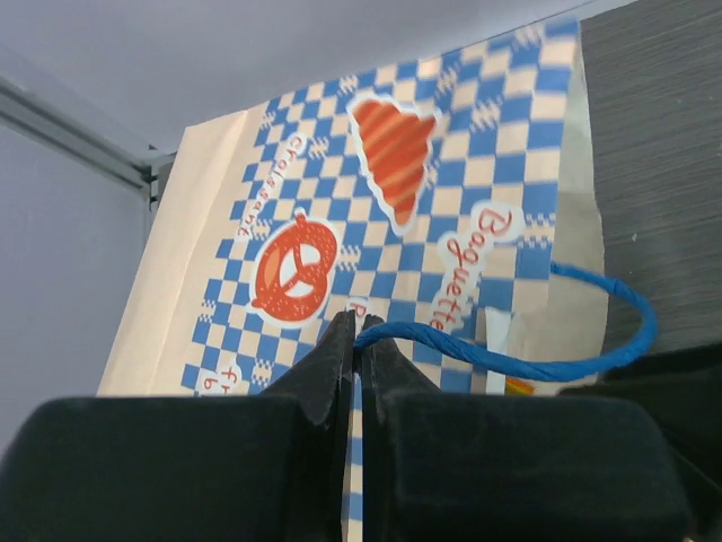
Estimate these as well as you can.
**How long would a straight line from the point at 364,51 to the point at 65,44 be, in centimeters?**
27.0 cm

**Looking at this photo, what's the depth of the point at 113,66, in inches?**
16.3 in

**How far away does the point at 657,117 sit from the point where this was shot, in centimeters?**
35.2 cm

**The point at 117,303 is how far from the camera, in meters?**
0.515 m

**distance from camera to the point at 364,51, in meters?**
0.433 m

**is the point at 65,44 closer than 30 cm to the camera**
no

